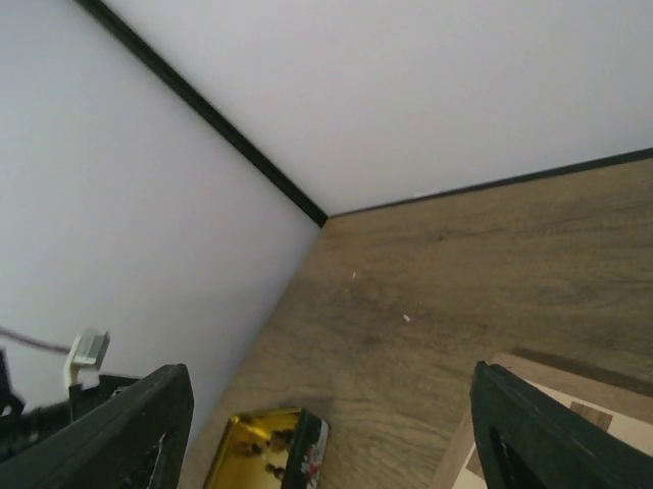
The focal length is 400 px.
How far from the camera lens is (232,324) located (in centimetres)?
88.2

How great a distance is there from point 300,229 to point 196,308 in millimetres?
317

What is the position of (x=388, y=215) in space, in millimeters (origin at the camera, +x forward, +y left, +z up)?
(787, -126, 57)

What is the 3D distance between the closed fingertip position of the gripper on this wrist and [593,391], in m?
0.326

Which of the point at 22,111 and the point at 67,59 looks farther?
the point at 67,59

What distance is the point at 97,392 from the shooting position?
420mm

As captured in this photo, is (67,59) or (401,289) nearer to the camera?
(401,289)

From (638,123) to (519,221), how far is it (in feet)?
0.555

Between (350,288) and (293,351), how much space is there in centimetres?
15.3

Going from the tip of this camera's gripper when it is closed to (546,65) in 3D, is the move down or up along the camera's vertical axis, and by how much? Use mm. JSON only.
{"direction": "up", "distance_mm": 245}

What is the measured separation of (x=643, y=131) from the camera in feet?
1.537

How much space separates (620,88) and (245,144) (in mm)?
697

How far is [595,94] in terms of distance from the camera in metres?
0.461

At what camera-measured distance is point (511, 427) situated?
72 mm

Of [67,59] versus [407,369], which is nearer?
[407,369]

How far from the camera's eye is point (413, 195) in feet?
2.561

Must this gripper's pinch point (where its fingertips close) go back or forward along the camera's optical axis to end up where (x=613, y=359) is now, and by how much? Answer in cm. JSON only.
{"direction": "forward", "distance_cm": 25.4}

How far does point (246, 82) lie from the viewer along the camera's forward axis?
75.1 cm

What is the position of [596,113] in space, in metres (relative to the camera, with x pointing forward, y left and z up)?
(0.479, -0.331, 0.159)

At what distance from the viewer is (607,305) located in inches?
15.06

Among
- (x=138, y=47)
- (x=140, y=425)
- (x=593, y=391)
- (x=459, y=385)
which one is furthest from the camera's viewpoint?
(x=138, y=47)

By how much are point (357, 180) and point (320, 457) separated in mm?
529

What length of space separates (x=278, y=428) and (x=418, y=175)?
0.487m

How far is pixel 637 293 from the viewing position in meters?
0.370

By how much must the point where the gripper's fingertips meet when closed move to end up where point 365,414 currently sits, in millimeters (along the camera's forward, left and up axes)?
(411, -51, -183)

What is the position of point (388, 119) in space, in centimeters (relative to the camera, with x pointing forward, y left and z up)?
(65.4, -10.5, 20.6)

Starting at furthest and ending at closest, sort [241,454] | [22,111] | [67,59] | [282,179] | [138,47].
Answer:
1. [282,179]
2. [138,47]
3. [67,59]
4. [22,111]
5. [241,454]
